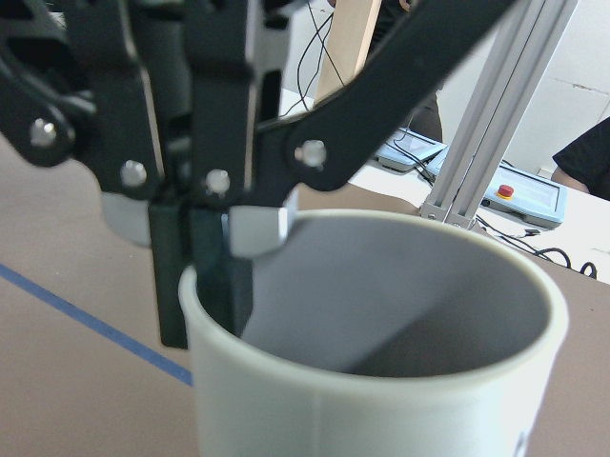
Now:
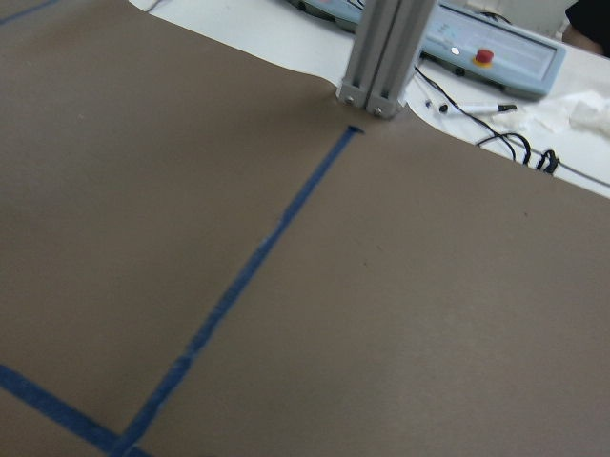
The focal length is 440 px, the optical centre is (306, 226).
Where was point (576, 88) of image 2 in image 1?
[581, 219]
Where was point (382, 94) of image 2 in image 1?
[460, 213]
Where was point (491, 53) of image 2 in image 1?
[512, 189]
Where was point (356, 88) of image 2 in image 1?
[438, 207]
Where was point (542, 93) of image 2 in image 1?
[558, 222]
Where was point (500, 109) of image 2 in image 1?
[527, 233]
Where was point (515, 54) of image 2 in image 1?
[528, 191]
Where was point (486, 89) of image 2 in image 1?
[509, 218]
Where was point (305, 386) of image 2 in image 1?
hidden
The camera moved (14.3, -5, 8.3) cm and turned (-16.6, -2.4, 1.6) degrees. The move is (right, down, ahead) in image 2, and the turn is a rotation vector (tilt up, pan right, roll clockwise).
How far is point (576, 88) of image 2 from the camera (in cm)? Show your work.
Same point in image 1: (581, 219)
Lens distortion: small
Corrected for the turn = (581, 219) rotated by (16.6, 2.4, -1.6) degrees = (621, 76)
Shift in x = 621 − 576 = 45 px
Pixels from centre = 621 − 306 = 315 px
Depth = (focal length × move right − pixels from centre × move ahead) ÷ shift = (440 × 14.3 − 315 × 8.3) ÷ 45 = (6292 − 2614.5) ÷ 45 = 3677.5 ÷ 45 = 81.7 cm
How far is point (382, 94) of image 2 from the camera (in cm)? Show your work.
Same point in image 1: (460, 213)
Lens distortion: small
Corrected for the turn = (460, 213) rotated by (16.6, 2.4, -1.6) degrees = (488, 74)
Shift in x = 488 − 382 = 106 px
Pixels from centre = 488 − 306 = 182 px
Depth = (focal length × move right − pixels from centre × move ahead) ÷ shift = (440 × 14.3 − 182 × 8.3) ÷ 106 = (6292 − 1510.6) ÷ 106 = 4781.4 ÷ 106 = 45.1 cm
